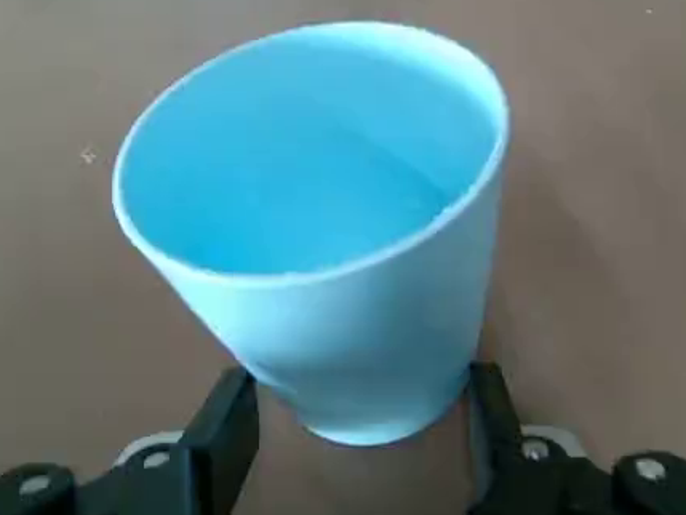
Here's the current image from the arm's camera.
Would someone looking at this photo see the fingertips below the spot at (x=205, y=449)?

No.

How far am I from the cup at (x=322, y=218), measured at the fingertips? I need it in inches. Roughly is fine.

It measures 2 inches.

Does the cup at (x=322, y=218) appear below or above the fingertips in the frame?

In the frame, the cup at (x=322, y=218) is above the fingertips.

